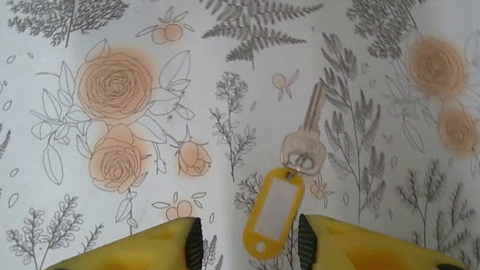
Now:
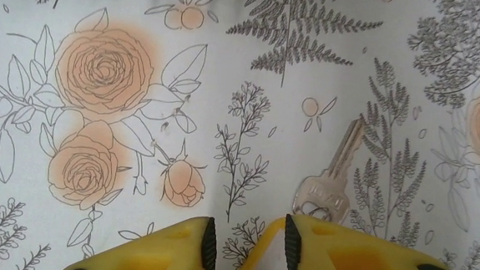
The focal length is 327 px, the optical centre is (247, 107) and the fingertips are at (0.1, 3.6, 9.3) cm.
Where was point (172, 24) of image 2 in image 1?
[159, 40]
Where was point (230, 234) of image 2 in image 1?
[237, 189]
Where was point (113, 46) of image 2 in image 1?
[117, 66]
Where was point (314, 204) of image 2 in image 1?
[297, 154]
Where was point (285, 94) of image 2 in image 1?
[258, 75]
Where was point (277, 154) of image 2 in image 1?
[261, 122]
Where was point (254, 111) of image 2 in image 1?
[236, 93]
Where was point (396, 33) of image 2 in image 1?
[336, 10]
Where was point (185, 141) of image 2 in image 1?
[188, 126]
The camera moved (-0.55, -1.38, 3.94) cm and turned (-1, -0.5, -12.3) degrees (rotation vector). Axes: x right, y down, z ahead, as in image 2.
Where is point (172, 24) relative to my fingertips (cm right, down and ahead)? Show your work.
Same point in image 1: (159, 40)
Lens distortion: small
Corrected for the turn = (159, 40) rotated by (1, 0.5, 12.3) degrees = (179, 17)
Shift in x = 179 − 172 = 7 px, too small to triangulate
Depth ≈ 14.5 cm
Right of the camera = (x − centre x) × depth ÷ focal length = (172 − 247) × 14.5 ÷ 327 = -3.3 cm
Down from the camera = (y − centre y) × depth ÷ focal length = (24 − 107) × 14.5 ÷ 327 = -3.7 cm
From the fingertips = (right, down, depth) − fingertips = (-3.3, -3.7, 14.5) − (0.1, 3.6, 9.3) = (-3.4, -7.3, 5.2) cm
Between the fingers? no
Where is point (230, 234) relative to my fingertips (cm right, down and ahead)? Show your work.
Same point in image 1: (237, 189)
Lens distortion: small
Corrected for the turn = (237, 189) rotated by (1, 0.5, 12.3) degrees = (223, 179)
Shift in y = 179 − 234 = -55 px
Pixels from centre = 179 − 107 = 72 px
Depth = (focal length × move down − pixels from centre × move ahead) ÷ shift = (327 × (-1.38) − 72 × 3.94) ÷ (-55) = (-451.26 − 283.68) ÷ (-55) = -734.94 ÷ (-55) = 13.4 cm
Right of the camera = (x − centre x) × depth ÷ focal length = (230 − 247) × 13.4 ÷ 327 = -0.7 cm
Down from the camera = (y − centre y) × depth ÷ focal length = (234 − 107) × 13.4 ÷ 327 = 5.2 cm
From the fingertips = (right, down, depth) − fingertips = (-0.7, 5.2, 13.4) − (0.1, 3.6, 9.3) = (-0.8, 1.6, 4.1) cm
Between the fingers? no
